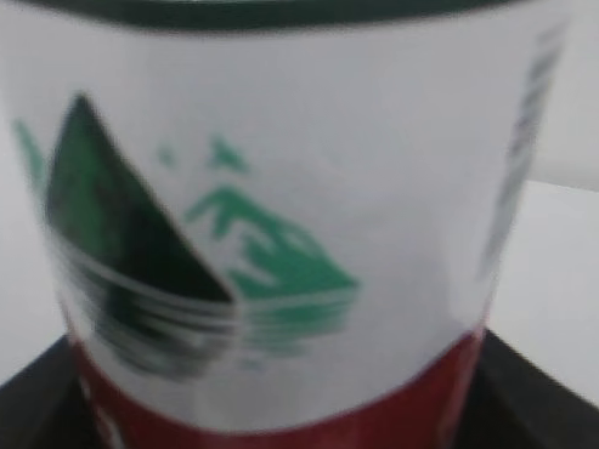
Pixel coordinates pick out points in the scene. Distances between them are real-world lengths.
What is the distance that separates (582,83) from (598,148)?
4.5 centimetres

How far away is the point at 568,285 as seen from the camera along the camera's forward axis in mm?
286

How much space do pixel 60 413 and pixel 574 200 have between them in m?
0.324

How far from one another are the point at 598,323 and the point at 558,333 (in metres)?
0.021

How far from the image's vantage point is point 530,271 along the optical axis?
0.957ft

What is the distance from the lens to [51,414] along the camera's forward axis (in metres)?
0.077

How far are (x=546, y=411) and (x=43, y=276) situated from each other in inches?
8.94

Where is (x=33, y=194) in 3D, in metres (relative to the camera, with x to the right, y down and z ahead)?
(-0.135, -0.015, 0.299)

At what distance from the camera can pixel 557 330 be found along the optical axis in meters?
0.263

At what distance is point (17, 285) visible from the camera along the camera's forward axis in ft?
0.825

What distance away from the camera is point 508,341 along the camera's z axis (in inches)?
10.08

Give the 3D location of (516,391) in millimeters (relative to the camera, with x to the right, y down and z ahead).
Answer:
(30, 23, 85)

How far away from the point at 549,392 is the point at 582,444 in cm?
1.3

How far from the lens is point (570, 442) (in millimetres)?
73

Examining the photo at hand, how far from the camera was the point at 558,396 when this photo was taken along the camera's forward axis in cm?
8.5

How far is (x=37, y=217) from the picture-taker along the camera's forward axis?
286 mm

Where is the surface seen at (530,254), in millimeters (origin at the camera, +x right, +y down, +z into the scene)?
(114, 14, 302)
